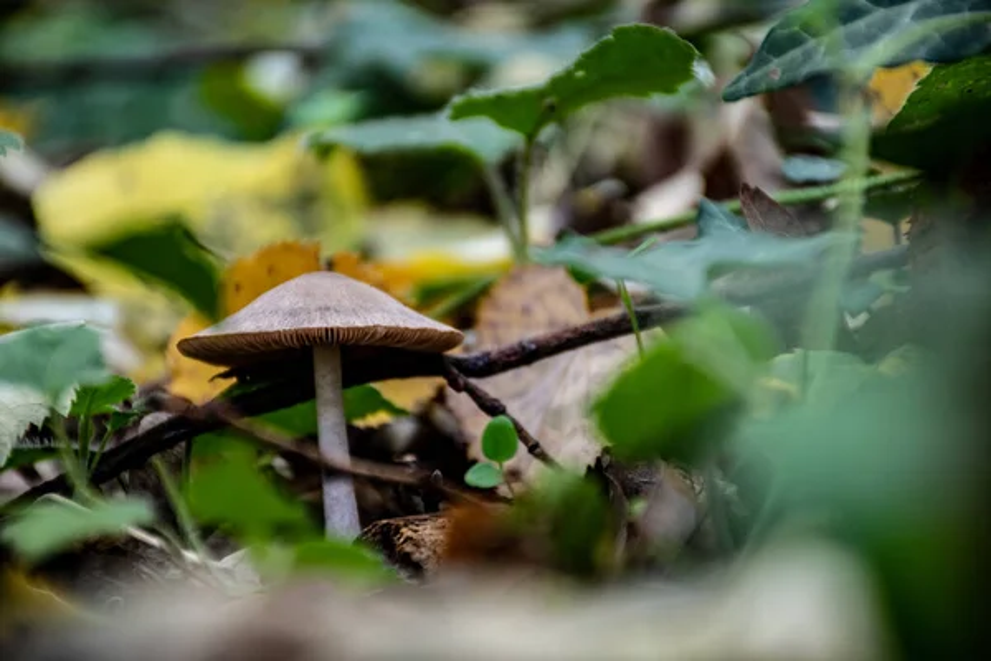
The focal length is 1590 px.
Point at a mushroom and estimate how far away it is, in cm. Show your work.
Location: (327, 334)
Opposite edges: (288, 281), (357, 532)
Apparent size = sqrt((357 - 288)^2 + (532 - 281)^2) = 260 px
True size ≈ 4.5 cm
Distance from the camera = focal length * true size / apparent size = 1590 * 4.5 / 260 = 27.5 cm
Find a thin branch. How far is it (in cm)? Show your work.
Location: (314, 455)
Opposite edges: (159, 399), (483, 501)
Apparent size = sqrt((483 - 159)^2 + (501 - 399)^2) = 340 px
True size ≈ 5.6 cm
Distance from the camera = focal length * true size / apparent size = 1590 * 5.6 / 340 = 26.2 cm
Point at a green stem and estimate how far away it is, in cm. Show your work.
Location: (780, 197)
Opposite edges: (588, 237), (915, 174)
Apparent size = sqrt((915 - 588)^2 + (237 - 174)^2) = 333 px
True size ≈ 6.9 cm
Distance from the camera = focal length * true size / apparent size = 1590 * 6.9 / 333 = 32.9 cm
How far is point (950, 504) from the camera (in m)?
0.181
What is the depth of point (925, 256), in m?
0.263
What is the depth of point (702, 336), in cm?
19.7
